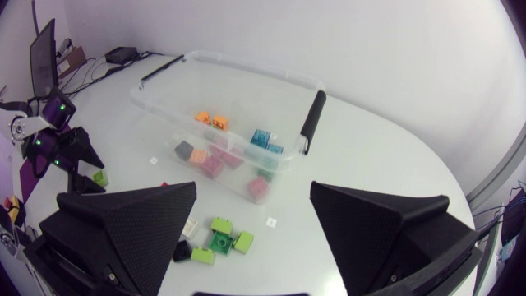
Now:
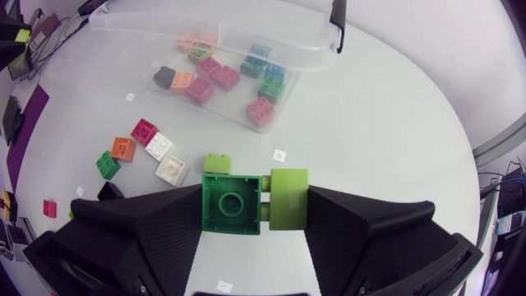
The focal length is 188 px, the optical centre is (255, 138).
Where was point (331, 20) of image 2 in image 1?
[302, 133]
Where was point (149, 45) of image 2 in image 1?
[177, 131]
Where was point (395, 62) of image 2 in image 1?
[384, 132]
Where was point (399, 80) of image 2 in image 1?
[387, 150]
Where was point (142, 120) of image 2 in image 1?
[165, 183]
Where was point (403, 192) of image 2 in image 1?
hidden
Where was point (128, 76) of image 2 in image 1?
[152, 142]
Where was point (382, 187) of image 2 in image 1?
hidden
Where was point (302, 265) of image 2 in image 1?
out of view
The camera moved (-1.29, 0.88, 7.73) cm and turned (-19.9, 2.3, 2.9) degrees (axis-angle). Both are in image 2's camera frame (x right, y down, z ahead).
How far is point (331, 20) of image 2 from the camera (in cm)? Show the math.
Match in image 1: (302, 133)
Lens distortion: too large to triangulate
Depth by eye ≈ 10.6 cm
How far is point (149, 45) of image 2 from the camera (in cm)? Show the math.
Match in image 1: (177, 131)
Lens distortion: too large to triangulate
Depth by eye ≈ 16.0 cm
